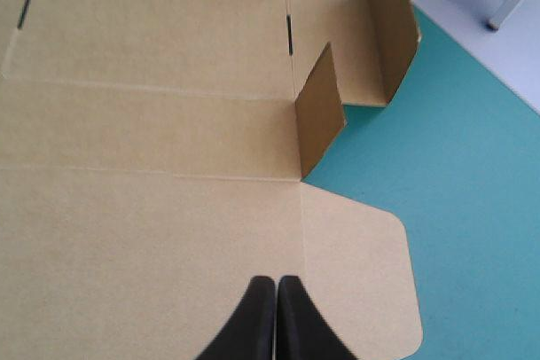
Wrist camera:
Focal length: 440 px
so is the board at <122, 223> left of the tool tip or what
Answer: Yes
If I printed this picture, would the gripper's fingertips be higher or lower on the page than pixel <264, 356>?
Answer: The gripper's fingertips are higher in the picture.
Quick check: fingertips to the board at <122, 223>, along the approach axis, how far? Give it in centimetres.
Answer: Estimated 23.0 cm.
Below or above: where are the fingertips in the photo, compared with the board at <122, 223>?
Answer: The fingertips appear below the board at <122, 223> in the photo.
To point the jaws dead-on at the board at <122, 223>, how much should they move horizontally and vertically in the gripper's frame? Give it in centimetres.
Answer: Go 12.5 cm to the left and 8.0 cm down.
